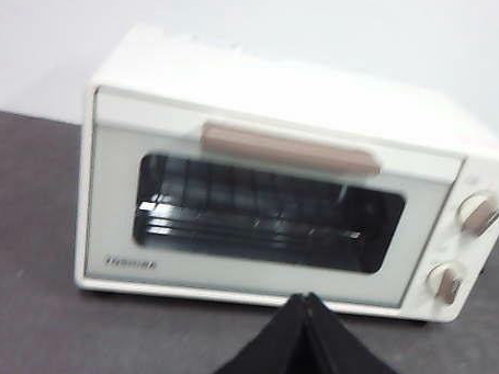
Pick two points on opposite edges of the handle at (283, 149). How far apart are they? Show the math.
Real span ≈ 13.5 cm
Opposite edges: (201, 134), (379, 168)
Span in the image = √((379 - 201)² + (168 - 134)²) = 181 px
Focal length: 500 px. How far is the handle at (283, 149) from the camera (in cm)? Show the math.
Distance = focal length × real span / span in the image = 500 × 13.5 / 181 = 37.3 cm
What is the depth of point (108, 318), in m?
0.433
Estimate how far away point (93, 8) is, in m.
0.687
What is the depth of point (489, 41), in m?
0.774
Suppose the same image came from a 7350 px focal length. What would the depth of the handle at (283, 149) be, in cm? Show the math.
Distance = focal length × real span / span in the image = 7350 × 13.5 / 181 = 548.2 cm
